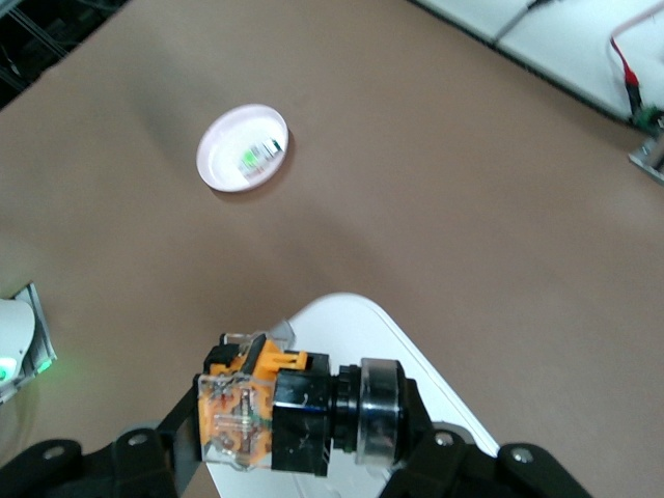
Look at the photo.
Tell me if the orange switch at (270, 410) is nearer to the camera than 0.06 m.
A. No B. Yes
A.
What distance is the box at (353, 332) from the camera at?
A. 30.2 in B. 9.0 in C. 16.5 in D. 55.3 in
C.
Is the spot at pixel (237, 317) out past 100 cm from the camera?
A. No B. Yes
A.
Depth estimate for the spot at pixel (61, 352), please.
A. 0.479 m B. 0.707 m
B.
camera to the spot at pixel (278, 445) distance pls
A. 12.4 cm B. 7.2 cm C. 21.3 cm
A.
